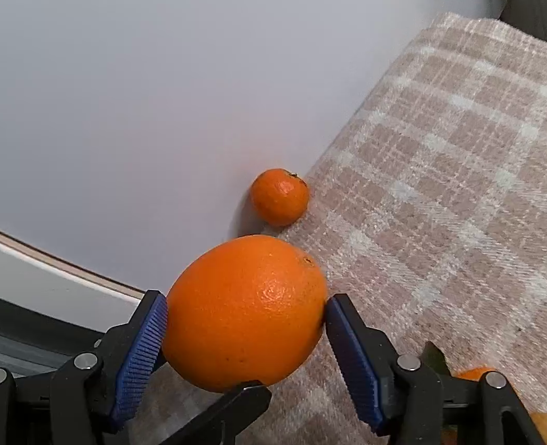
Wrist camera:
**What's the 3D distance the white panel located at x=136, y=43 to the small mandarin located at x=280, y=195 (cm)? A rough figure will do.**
12 centimeters

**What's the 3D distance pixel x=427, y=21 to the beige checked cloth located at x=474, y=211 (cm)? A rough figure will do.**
20 centimeters

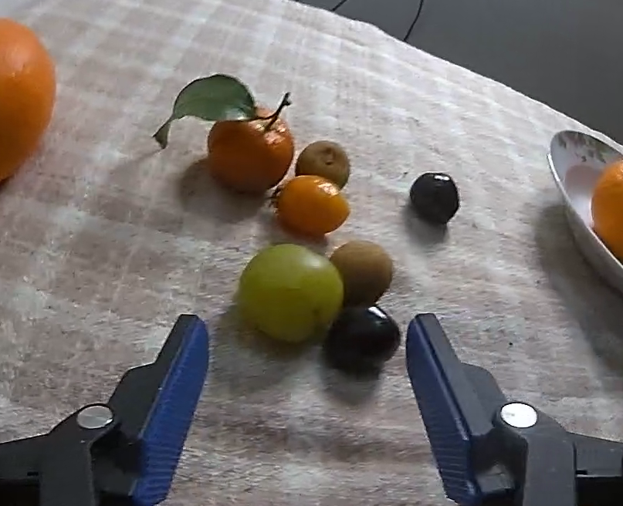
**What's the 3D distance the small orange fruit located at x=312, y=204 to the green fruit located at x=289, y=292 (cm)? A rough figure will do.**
5 centimeters

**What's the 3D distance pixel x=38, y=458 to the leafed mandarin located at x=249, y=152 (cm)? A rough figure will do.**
15 centimeters

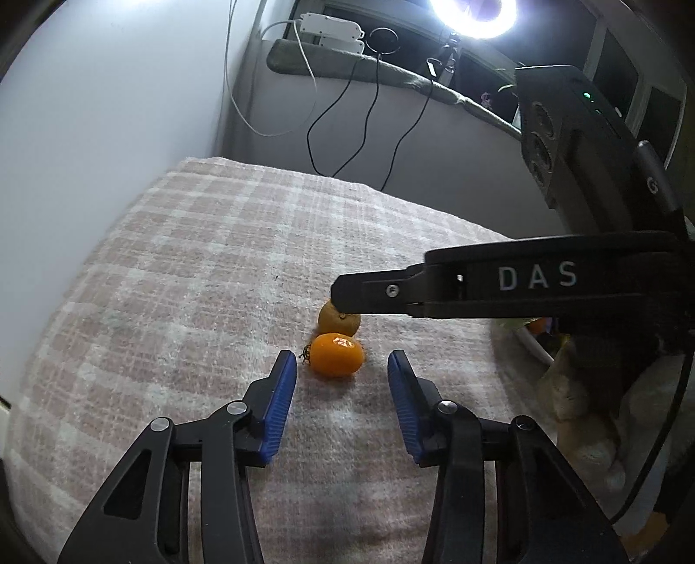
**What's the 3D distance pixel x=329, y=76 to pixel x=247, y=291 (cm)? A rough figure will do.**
49 centimeters

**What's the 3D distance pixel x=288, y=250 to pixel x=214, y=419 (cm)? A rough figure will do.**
15 centimeters

